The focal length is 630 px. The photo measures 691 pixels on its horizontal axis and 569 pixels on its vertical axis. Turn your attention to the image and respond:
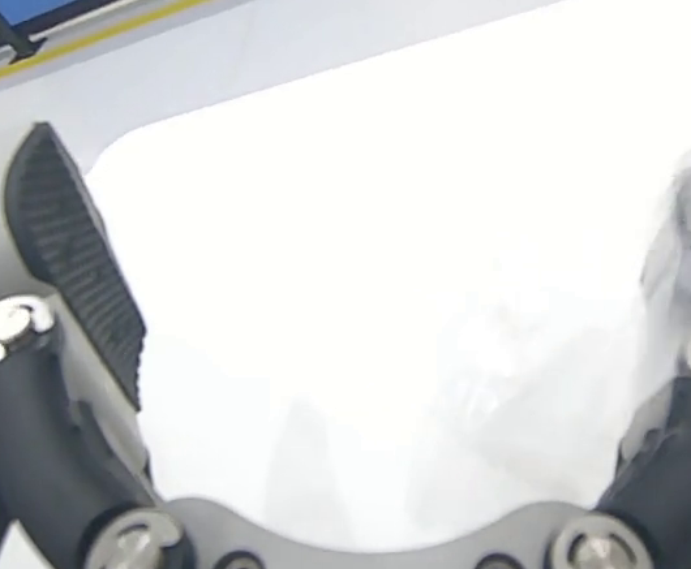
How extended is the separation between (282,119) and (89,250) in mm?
263

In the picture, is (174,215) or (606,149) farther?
(174,215)

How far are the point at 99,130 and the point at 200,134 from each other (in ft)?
5.19

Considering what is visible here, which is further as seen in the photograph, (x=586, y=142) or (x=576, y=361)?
(x=586, y=142)

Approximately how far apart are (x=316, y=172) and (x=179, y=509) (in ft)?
0.86

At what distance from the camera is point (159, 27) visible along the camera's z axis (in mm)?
2111

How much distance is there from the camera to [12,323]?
8.9 cm

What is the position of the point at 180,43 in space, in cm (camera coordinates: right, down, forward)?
(-55.0, -79.0, 196.7)

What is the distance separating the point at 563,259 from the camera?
234 mm

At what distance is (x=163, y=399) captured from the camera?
0.27 m

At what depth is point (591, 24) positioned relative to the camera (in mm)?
303

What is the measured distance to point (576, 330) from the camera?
0.713 ft

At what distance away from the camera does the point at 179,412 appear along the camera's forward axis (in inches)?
10.47

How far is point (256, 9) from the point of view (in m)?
1.91

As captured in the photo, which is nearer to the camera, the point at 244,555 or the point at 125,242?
the point at 244,555

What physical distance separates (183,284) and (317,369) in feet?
0.31

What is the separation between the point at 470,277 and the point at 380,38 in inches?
56.43

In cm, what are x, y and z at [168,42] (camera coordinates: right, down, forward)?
(-59.9, -80.6, 199.5)

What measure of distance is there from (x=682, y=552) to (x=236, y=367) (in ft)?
0.70

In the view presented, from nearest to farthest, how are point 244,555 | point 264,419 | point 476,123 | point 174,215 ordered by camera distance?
1. point 244,555
2. point 264,419
3. point 476,123
4. point 174,215

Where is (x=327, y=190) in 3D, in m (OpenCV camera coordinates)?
(-0.008, -0.046, 0.309)

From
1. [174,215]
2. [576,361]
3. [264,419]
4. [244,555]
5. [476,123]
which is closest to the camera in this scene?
[244,555]

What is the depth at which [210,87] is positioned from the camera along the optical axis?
1701mm
